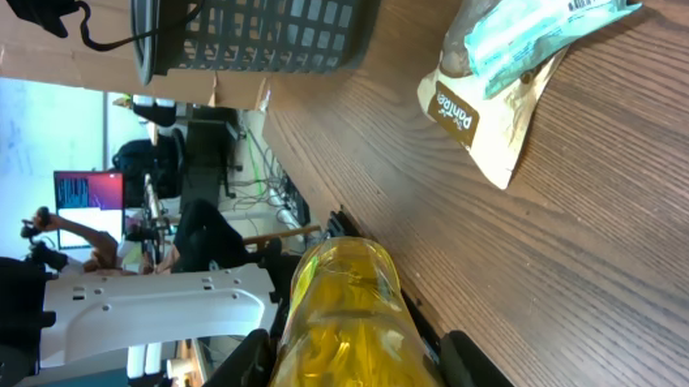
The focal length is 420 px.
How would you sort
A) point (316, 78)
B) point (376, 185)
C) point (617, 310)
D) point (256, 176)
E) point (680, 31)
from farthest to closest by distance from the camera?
point (256, 176)
point (316, 78)
point (376, 185)
point (617, 310)
point (680, 31)

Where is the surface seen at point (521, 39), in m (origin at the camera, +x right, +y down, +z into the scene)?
(0.136, -0.118, 0.316)

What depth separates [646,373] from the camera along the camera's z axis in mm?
280

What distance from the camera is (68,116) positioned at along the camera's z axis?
3.729m

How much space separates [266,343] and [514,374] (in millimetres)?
359

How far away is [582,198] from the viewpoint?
32.2cm

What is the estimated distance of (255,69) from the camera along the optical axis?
20.68 inches

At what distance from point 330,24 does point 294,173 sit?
342 mm

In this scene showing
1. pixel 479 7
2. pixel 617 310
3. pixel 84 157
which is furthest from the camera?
pixel 84 157

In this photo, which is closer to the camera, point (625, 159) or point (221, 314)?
point (625, 159)

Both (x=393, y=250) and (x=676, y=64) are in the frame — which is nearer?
(x=676, y=64)

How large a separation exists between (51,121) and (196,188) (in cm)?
134.5

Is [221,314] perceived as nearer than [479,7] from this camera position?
No

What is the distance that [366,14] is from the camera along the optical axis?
568 mm

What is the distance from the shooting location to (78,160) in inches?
150.18

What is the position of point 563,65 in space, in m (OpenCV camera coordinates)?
(0.180, -0.105, 0.337)

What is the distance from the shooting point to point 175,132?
358.4cm

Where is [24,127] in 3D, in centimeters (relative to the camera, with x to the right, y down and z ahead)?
(-263.0, -54.8, 362.2)

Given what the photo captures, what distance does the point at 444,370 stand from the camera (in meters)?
0.085

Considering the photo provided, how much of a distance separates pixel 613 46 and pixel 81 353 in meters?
0.495

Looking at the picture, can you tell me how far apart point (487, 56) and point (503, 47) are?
0.048 ft

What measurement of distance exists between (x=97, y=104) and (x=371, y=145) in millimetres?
3936

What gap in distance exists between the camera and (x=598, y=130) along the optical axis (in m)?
0.311
